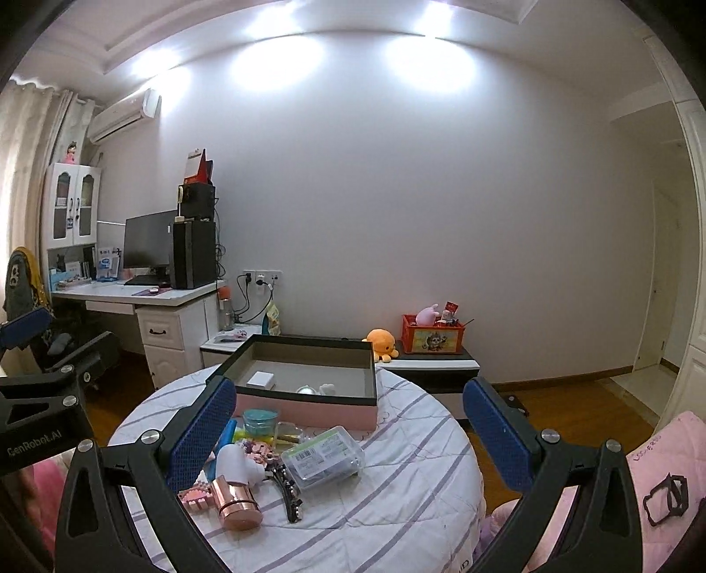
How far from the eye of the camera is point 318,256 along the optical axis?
154.8 centimetres

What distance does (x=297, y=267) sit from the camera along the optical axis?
1.56m

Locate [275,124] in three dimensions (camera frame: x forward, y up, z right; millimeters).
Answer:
(1381, 1098, -443)

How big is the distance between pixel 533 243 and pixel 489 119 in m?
0.88

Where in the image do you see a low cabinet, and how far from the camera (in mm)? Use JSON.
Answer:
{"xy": [433, 368], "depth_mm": 1257}

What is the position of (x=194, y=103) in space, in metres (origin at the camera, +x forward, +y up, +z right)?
(1.337, 1.440, -1.106)

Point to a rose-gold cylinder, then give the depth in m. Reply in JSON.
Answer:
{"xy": [233, 503], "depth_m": 0.197}

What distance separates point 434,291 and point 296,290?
0.82 meters

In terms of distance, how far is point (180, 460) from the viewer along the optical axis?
60mm

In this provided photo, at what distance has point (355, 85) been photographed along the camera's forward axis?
4.279 feet

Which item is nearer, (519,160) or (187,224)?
(187,224)

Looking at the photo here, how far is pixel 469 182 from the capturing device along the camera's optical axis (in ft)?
4.64

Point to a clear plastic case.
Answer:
(324, 456)

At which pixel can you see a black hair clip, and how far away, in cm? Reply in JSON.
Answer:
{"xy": [289, 491], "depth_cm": 25.1}

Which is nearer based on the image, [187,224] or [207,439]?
[207,439]

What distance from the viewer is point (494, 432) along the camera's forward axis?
78 millimetres

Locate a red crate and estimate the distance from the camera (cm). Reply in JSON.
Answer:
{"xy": [435, 337], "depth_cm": 139.7}

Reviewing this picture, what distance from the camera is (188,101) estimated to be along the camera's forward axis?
52.45 inches

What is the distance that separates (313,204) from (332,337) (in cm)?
79.8

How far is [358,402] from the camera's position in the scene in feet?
1.24

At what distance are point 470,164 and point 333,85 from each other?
99.1 centimetres

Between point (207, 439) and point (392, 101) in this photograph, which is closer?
point (207, 439)
